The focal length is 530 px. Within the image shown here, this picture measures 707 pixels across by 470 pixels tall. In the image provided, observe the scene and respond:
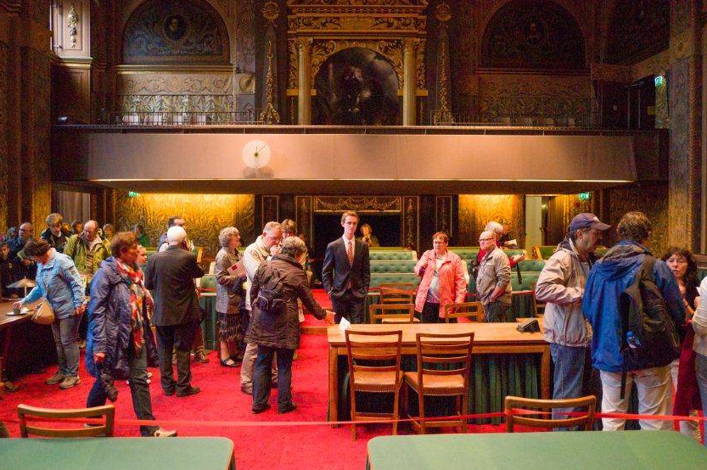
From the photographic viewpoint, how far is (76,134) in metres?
10.5

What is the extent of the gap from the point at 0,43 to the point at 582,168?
10.8 meters

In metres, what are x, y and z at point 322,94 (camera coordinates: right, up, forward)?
(-0.80, 3.67, 13.77)

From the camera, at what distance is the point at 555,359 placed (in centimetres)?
347

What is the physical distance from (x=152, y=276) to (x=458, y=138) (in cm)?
768

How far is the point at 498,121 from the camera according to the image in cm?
1323

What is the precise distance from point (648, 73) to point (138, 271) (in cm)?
1232

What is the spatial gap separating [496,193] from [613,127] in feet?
9.56

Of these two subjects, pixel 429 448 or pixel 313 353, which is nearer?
pixel 429 448

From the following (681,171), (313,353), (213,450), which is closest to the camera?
(213,450)

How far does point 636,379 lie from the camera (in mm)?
2974

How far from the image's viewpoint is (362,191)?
13.1 meters

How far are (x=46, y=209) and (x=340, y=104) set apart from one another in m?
7.37

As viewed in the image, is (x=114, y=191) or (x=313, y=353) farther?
(x=114, y=191)

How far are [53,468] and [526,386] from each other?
3.35 meters

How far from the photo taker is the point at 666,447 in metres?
2.15

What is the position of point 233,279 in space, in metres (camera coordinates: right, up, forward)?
(-1.25, -0.46, 5.47)

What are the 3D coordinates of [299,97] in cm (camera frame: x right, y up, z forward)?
(-140, 355, 1357)

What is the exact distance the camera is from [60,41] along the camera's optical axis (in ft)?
41.8

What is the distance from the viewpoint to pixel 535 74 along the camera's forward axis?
1409 centimetres

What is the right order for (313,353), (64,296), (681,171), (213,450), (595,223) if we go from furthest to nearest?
(681,171)
(313,353)
(64,296)
(595,223)
(213,450)

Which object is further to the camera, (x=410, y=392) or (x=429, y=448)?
(x=410, y=392)

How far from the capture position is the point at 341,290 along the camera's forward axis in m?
5.50
